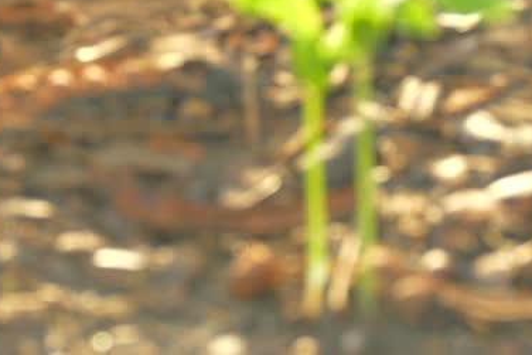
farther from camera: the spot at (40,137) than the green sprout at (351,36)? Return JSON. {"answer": true}
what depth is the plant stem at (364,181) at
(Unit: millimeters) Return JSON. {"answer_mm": 303}
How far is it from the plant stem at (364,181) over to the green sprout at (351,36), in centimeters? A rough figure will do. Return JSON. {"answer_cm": 3}
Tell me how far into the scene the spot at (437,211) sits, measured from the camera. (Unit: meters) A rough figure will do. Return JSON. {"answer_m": 0.32}
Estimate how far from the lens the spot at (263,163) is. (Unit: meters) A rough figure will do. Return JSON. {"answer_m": 0.33}
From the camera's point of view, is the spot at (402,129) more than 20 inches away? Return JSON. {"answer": false}
